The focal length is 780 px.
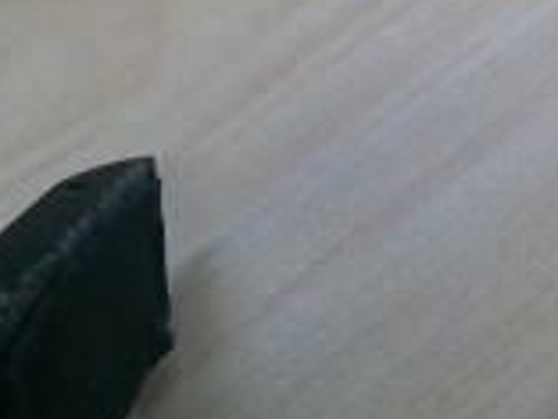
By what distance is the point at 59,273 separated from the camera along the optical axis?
0.237 feet

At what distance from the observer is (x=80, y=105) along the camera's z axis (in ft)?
0.41

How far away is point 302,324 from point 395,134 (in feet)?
0.10

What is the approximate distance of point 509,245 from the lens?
0.11 meters

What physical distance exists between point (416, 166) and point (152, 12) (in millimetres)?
52

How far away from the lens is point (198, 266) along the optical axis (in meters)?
0.11

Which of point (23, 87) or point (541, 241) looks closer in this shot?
point (541, 241)

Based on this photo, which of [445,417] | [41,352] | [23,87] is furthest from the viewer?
[23,87]

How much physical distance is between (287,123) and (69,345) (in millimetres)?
57

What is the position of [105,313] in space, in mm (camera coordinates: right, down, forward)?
(-16, 10, 79)

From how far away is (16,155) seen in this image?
0.12m

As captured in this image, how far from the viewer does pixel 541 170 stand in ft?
0.36

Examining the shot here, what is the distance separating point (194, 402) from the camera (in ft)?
0.34

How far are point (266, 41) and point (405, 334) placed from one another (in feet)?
0.17

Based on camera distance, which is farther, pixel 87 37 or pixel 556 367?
pixel 87 37

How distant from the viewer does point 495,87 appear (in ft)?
0.39

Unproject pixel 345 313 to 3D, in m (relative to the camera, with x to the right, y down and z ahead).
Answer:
(0.009, 0.014, 0.107)

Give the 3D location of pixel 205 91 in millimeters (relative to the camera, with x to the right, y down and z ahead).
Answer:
(-11, -19, 124)

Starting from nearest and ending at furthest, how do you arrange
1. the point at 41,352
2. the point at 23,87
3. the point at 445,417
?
the point at 41,352 → the point at 445,417 → the point at 23,87

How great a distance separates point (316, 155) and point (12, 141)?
0.05 metres

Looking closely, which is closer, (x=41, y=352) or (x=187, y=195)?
(x=41, y=352)

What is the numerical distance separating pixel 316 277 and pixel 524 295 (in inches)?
1.13

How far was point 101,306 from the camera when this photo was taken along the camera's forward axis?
7.9 centimetres
